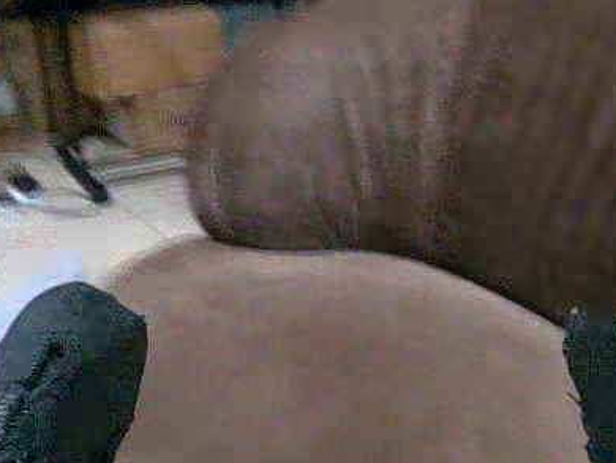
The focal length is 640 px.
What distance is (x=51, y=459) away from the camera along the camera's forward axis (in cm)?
6.5

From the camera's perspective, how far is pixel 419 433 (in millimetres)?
488

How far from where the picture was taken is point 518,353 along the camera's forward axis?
24.26 inches

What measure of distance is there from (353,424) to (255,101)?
1.340 feet

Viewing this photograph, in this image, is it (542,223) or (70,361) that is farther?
(542,223)

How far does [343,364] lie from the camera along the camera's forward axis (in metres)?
0.557

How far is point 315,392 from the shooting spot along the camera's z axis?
520 mm

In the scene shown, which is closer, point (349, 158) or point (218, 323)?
point (218, 323)

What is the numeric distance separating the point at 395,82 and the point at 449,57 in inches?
2.65

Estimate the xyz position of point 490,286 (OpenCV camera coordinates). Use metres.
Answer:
(0.213, 0.066, 0.748)

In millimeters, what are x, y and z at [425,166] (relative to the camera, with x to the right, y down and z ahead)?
(140, -76, 769)

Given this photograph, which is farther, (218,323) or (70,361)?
(218,323)

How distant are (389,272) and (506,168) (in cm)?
17.6

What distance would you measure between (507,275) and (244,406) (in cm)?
36.7

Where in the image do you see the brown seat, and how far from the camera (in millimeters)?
(340, 432), 483 millimeters

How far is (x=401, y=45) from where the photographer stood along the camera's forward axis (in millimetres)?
767

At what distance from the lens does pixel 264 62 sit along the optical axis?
76.0cm

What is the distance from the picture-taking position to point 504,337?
0.642 meters
